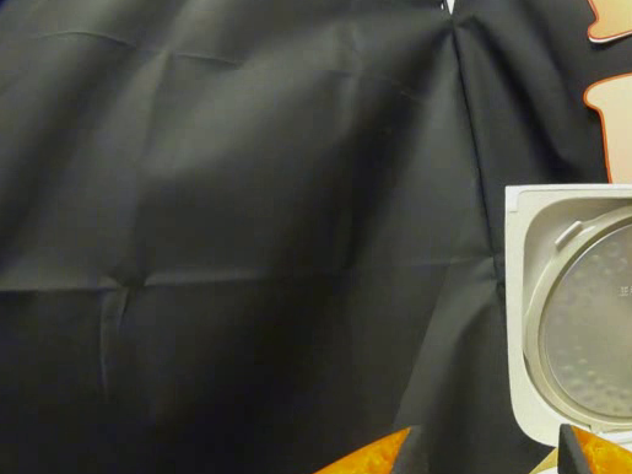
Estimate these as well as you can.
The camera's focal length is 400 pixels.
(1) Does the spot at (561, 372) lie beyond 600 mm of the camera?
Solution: Nope.
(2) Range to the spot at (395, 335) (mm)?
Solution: Around 654 mm.
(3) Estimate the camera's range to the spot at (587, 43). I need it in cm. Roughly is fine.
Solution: Around 54 cm.
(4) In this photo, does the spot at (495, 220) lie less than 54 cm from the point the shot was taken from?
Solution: Nope.
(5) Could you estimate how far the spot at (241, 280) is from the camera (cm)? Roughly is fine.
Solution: Around 57 cm.
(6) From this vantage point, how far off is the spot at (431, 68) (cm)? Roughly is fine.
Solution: Around 84 cm.
